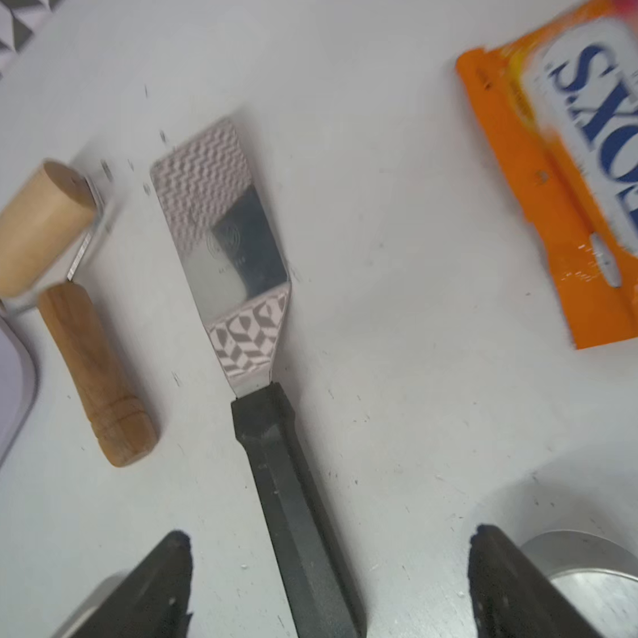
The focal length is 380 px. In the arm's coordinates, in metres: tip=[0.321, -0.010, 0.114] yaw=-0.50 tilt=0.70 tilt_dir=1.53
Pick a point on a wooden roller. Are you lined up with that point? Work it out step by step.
Wooden roller: at (50, 210)
Going straight down, the gripper lands at: (376, 463)
Gap right in the image ≈ -0.196 m
Gap up in the image ≈ 0.136 m
Image right, in the arm's axes = (cos(yaw), sin(yaw)) = (cos(-0.50), sin(-0.50)) = (0.878, -0.479)
Image up, in the arm's axes = (-sin(yaw), cos(yaw)) = (0.479, 0.878)
Move = gap right * image right + gap up * image up = -0.196 * (0.878, -0.479) + 0.136 * (0.479, 0.878) = (-0.107, 0.213) m
Target = tip + move = (0.321, -0.010) + (-0.107, 0.213) = (0.214, 0.203) m
Length of the move = sqrt((-0.107)^2 + 0.213^2) = 0.238 m
Lined up (within 0.02 m)? 0.238 >= 0.02, so no
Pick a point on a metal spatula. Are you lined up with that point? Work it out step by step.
Metal spatula: at (235, 272)
Going straight down, the gripper lands at: (376, 463)
Gap right in the image ≈ -0.074 m
Gap up in the image ≈ 0.094 m
Image right, in the arm's axes = (cos(yaw), sin(yaw)) = (cos(-0.50), sin(-0.50)) = (0.878, -0.479)
Image up, in the arm's axes = (-sin(yaw), cos(yaw)) = (0.479, 0.878)
Move = gap right * image right + gap up * image up = -0.074 * (0.878, -0.479) + 0.094 * (0.479, 0.878) = (-0.020, 0.118) m
Target = tip + move = (0.321, -0.010) + (-0.020, 0.118) = (0.301, 0.108) m
Length of the move = sqrt((-0.020)^2 + 0.118^2) = 0.120 m
Lined up (within 0.02 m)? 0.120 >= 0.02, so no
